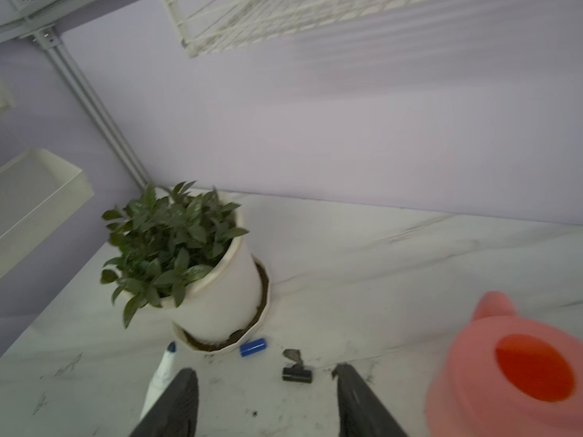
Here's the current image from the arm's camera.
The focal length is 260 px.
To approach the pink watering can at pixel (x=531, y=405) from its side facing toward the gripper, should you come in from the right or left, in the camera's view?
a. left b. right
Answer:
a
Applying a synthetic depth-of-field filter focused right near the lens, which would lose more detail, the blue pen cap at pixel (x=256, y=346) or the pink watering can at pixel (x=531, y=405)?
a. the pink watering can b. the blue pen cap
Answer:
b
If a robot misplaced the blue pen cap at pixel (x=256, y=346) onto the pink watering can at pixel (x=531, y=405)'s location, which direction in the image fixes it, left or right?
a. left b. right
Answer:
a
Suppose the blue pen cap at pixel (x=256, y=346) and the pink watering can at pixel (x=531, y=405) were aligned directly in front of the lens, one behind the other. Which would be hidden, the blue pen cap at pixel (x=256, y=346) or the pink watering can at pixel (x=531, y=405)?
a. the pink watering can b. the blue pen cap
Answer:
b
